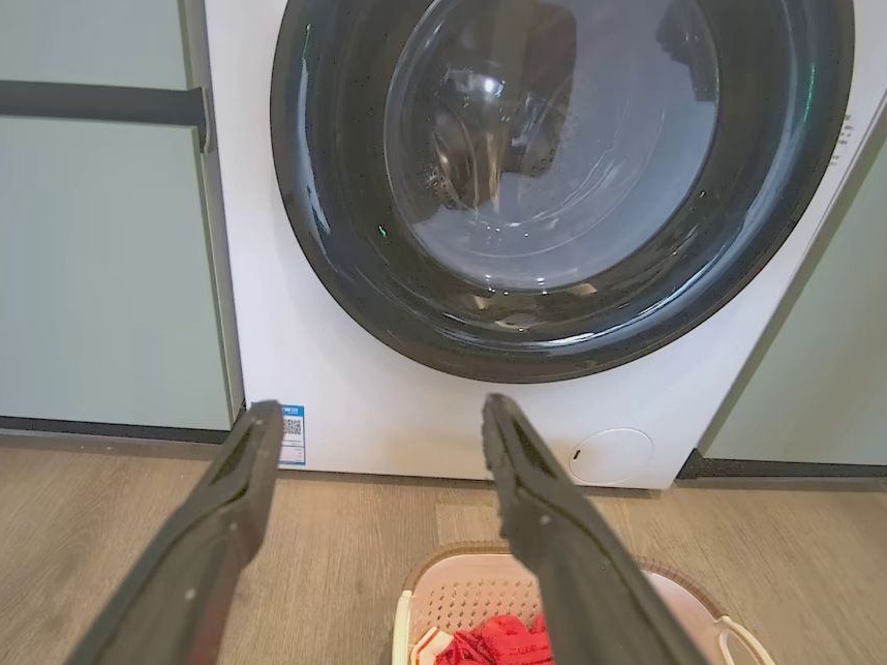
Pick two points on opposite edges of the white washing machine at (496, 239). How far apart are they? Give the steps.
Actual span ≈ 60.0 cm
Edges: (227, 239), (813, 239)
Apparent span = 813 - 227 = 586 px
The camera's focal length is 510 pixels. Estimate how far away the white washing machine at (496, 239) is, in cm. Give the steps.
Distance = focal length × actual span / apparent span = 510 × 60.0 / 586 = 52.2 cm
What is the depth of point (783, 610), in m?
0.615
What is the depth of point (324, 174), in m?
0.450
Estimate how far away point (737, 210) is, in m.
0.459
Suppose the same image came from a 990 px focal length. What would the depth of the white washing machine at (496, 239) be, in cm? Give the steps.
Distance = focal length × actual span / apparent span = 990 × 60.0 / 586 = 101.4 cm
